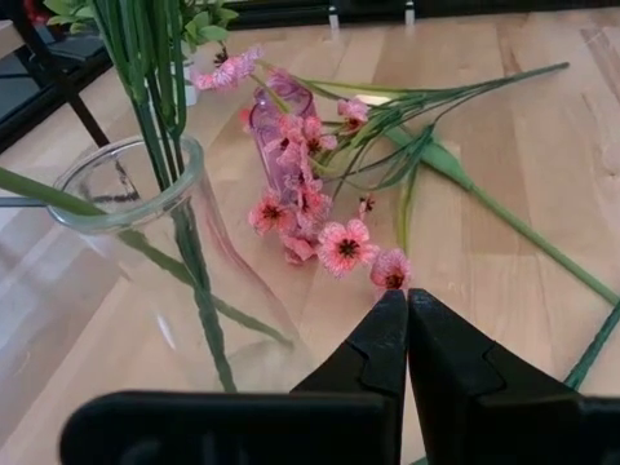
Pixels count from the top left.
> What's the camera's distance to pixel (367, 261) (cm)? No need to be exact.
25cm
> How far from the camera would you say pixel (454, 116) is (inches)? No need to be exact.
15in
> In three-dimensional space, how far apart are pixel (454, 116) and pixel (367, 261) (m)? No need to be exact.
0.21m
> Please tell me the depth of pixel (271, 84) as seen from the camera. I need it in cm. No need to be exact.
31cm
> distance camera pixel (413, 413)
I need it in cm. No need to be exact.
20cm
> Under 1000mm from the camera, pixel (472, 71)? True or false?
True
